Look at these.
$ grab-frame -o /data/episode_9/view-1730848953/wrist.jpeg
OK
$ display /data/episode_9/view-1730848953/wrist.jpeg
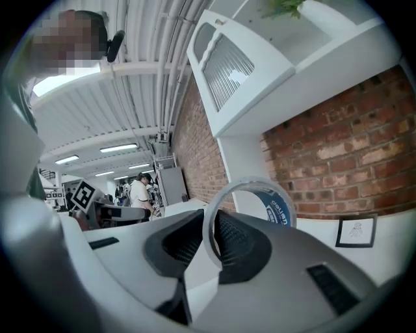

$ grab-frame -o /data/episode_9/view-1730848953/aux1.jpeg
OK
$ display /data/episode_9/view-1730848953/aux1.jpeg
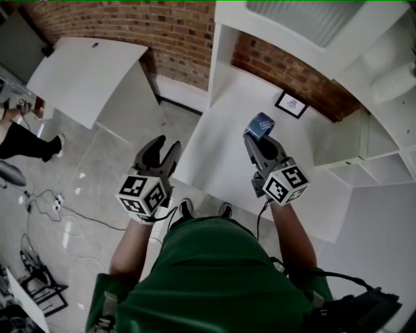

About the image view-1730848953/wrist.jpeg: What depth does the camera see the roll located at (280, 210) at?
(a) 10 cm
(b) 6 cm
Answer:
a
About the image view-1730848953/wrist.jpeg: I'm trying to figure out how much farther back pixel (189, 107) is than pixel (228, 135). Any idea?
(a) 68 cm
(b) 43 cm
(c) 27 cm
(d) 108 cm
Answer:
d
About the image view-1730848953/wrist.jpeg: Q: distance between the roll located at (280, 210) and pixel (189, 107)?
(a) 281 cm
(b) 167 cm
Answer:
b
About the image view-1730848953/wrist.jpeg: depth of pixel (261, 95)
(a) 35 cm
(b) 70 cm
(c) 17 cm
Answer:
c
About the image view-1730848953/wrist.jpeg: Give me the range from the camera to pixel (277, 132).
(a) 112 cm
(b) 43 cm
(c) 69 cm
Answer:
b
